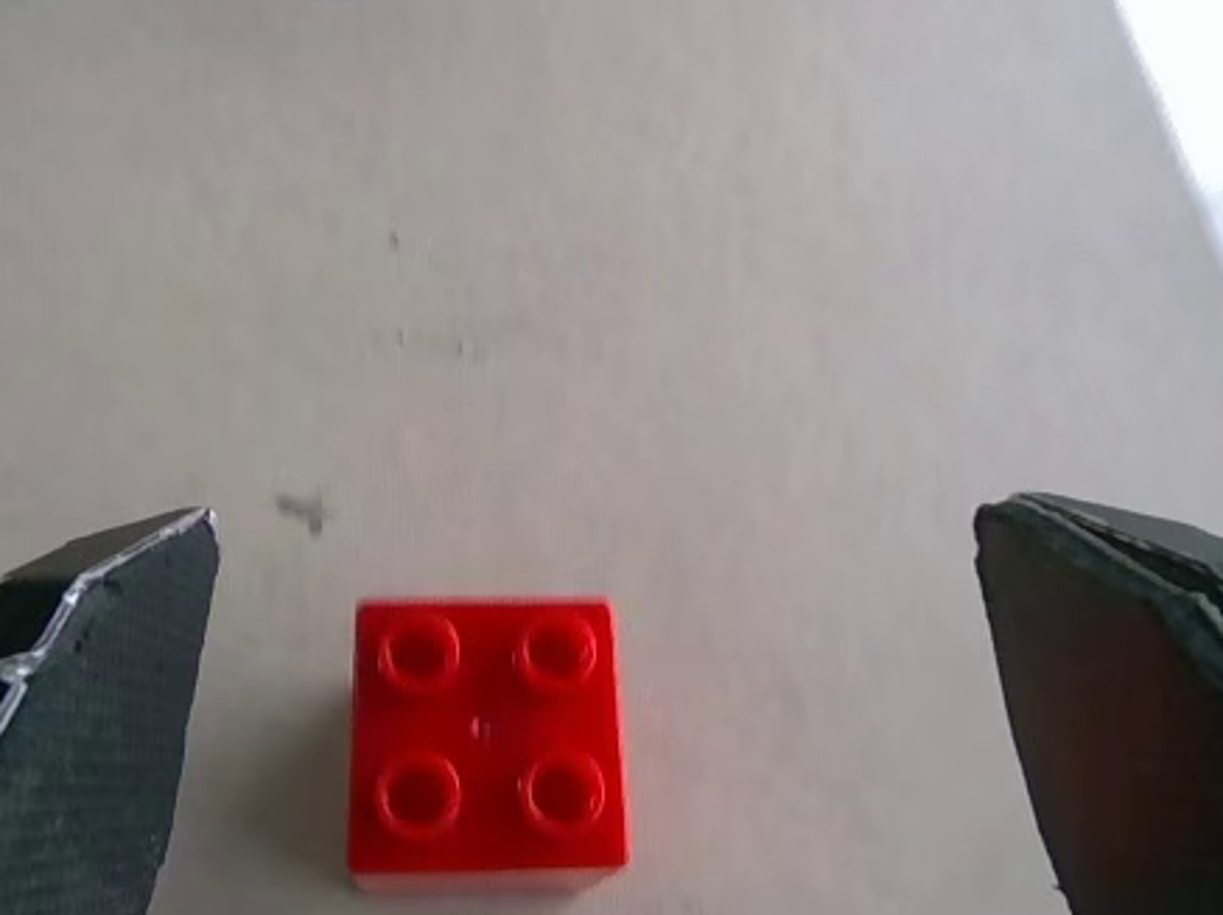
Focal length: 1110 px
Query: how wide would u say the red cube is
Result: 1.1 in
